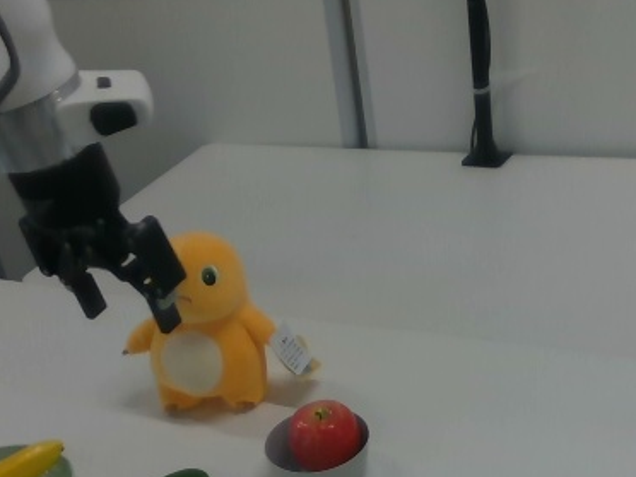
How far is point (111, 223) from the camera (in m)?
0.810
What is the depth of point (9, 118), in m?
0.735
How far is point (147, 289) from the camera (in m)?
0.831
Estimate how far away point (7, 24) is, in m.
0.700
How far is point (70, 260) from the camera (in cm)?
85.5
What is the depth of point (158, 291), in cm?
82.2
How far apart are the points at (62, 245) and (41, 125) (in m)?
0.123
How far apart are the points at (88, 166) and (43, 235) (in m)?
0.113
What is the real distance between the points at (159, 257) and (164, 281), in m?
0.019
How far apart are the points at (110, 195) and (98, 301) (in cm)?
13.9
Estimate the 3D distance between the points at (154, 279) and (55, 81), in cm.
16.5
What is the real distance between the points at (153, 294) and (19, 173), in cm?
13.7
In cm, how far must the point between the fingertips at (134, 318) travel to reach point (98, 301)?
4.5
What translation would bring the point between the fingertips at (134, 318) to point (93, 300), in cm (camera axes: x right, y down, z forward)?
-3.9, -1.7, 1.6
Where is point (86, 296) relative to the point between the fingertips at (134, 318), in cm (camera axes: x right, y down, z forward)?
-4.4, -2.0, 1.0
